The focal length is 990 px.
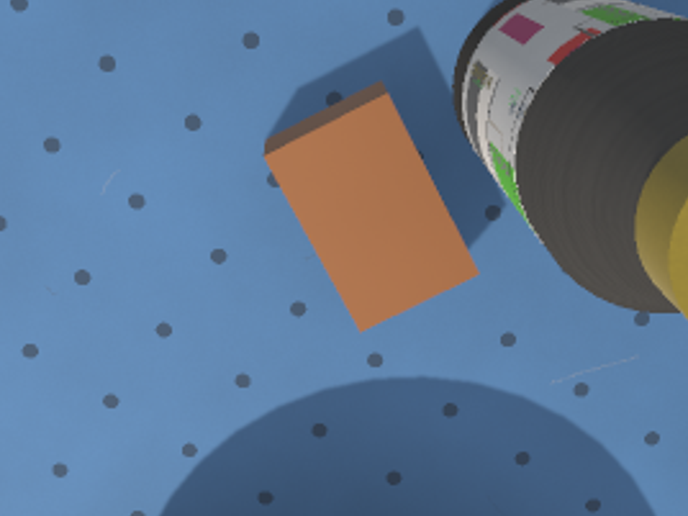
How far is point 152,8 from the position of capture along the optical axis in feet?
0.754

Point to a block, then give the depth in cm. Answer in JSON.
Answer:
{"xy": [368, 206], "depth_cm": 23.2}

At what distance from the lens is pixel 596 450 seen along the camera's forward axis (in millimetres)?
276

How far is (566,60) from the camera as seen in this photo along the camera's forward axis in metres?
0.166

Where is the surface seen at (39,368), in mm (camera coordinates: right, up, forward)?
(-79, -28, 260)

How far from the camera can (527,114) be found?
169mm

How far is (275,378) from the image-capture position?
0.867ft

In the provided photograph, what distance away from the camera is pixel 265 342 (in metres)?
0.261

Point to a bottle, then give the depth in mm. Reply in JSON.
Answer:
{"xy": [676, 168], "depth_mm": 133}

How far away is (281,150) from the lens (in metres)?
0.226

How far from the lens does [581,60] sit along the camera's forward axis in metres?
0.161
